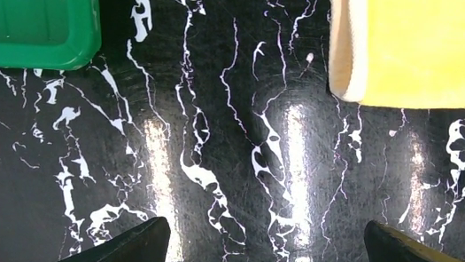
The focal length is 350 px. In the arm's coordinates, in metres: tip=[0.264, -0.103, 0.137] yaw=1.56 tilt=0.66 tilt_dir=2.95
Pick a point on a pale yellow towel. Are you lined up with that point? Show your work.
Pale yellow towel: pixel (426, 36)
Going straight down, the gripper lands at: (246, 172)
Offset right in the image ≈ 0.133 m
Offset up in the image ≈ 0.103 m
Image right, in the arm's axes = (cos(yaw), sin(yaw)) = (cos(1.56), sin(1.56)) = (0.011, 1.000)
Image up, in the arm's axes = (-sin(yaw), cos(yaw)) = (-1.000, 0.011)
Move = offset right × image right + offset up × image up = 0.133 × (0.011, 1.000) + 0.103 × (-1.000, 0.011) = (-0.102, 0.134) m
Goal = tip + move = (0.264, -0.103) + (-0.102, 0.134) = (0.162, 0.031) m
Distance to move = √((-0.102)² + 0.134²) = 0.168 m
Lined up (within 0.02 m)? 0.168 ≥ 0.02, so no
